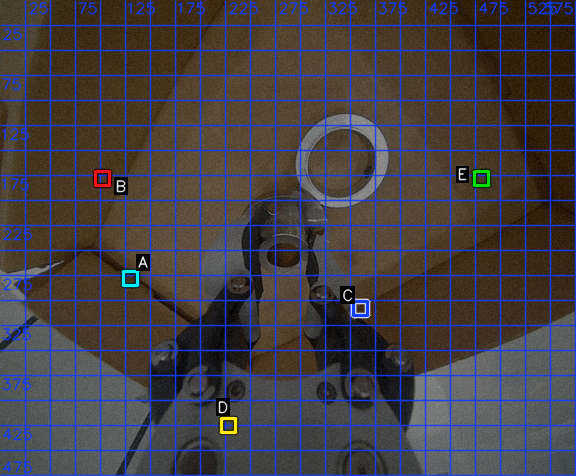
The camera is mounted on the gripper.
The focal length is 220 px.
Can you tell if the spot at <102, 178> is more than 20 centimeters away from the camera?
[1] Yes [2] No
2
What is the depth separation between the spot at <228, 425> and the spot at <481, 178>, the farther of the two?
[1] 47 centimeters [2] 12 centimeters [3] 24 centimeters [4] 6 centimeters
4
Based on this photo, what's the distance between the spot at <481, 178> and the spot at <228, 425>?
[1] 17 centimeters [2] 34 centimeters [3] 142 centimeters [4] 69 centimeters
1
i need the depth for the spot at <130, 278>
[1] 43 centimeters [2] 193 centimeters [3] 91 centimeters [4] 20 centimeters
4
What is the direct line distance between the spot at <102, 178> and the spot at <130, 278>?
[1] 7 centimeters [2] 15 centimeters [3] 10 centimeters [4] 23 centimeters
3
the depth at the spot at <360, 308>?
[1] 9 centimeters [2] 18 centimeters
2
